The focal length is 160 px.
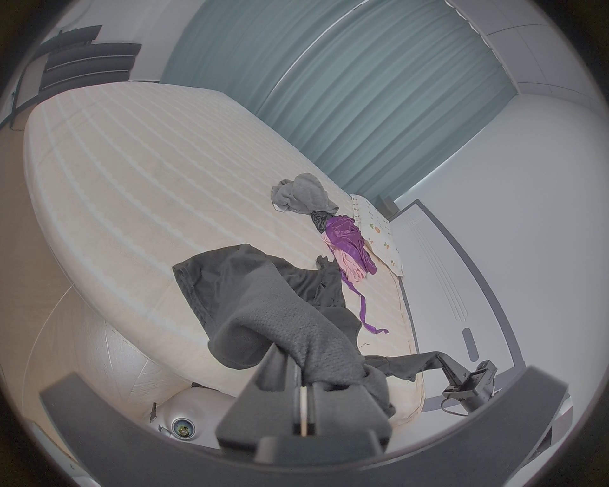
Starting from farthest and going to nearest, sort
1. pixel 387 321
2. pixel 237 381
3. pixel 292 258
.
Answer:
pixel 387 321, pixel 292 258, pixel 237 381

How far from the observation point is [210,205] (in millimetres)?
370

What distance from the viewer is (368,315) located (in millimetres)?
541

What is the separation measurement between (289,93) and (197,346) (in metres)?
1.874

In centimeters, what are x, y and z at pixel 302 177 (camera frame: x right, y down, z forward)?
(-0.5, -25.5, 60.8)

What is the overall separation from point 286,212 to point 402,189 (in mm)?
1622

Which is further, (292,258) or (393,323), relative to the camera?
(393,323)

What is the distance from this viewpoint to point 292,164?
0.927 m

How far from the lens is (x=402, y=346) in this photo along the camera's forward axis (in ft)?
1.902

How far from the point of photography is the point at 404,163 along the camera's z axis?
142.2cm

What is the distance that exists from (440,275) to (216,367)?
1052mm

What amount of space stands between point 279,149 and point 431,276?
1198mm

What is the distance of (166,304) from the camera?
0.205m

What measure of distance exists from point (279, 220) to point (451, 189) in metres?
1.432

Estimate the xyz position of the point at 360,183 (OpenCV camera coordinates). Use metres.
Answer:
(0.610, -0.657, 1.661)

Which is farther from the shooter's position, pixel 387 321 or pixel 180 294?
pixel 387 321

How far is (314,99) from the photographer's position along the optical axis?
3.983 feet

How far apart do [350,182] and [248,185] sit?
1.421 meters

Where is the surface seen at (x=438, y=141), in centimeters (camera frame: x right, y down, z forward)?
(134.9, -102.4, 117.9)

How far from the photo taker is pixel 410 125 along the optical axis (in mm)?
1171

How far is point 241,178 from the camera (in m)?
0.517

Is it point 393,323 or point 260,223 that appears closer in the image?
point 260,223

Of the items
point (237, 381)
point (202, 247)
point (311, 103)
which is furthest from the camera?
point (311, 103)
